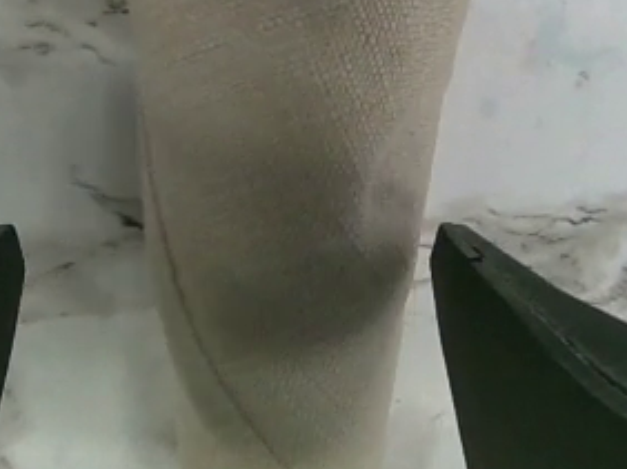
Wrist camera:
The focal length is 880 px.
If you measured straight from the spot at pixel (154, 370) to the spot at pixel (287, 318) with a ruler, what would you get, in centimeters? That's roughly 5.9 centimeters.
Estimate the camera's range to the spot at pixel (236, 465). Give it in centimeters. I'd estimate 16.5 centimeters.
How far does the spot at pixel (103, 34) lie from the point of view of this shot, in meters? The spot at pixel (103, 34) sits about 0.152 meters away.
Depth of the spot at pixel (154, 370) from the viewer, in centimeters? Estimated at 19.4 centimeters.
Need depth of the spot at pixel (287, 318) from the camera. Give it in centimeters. I'd estimate 14.6 centimeters.
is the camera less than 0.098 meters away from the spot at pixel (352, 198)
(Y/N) N.
